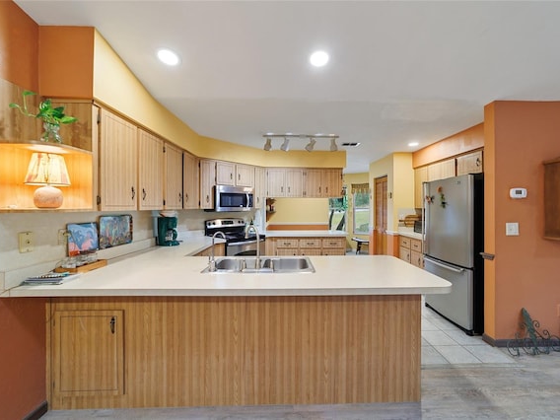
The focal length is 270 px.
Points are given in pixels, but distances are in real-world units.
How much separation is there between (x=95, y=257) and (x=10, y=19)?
1591mm

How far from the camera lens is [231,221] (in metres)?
4.90

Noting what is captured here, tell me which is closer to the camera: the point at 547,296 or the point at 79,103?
the point at 79,103

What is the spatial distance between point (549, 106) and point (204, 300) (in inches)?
145

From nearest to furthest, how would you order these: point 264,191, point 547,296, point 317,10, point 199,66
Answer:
point 317,10 → point 199,66 → point 547,296 → point 264,191

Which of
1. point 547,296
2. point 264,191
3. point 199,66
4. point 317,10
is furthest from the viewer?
point 264,191

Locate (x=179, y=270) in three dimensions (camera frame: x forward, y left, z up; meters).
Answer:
(2.15, 0.77, -0.47)

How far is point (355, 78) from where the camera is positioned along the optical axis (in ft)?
7.37

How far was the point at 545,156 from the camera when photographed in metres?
2.59

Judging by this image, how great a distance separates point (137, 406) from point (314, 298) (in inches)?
55.5

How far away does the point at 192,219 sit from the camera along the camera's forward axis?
14.4 feet

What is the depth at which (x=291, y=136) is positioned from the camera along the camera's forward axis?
396cm

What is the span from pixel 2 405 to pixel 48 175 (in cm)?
130

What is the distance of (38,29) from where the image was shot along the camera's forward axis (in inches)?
72.2

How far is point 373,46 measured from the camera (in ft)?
6.00

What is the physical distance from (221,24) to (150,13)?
0.40 meters

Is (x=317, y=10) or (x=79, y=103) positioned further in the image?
(x=79, y=103)

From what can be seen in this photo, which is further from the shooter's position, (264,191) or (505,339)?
(264,191)

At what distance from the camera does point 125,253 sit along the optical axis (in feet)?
9.45

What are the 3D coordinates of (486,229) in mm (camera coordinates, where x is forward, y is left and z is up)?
(2718, -2151, -200)

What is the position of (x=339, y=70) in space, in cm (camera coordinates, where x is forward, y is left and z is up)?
(213, -48, 111)

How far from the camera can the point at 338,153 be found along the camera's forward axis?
507 centimetres

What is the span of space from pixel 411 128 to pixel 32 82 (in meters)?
3.79
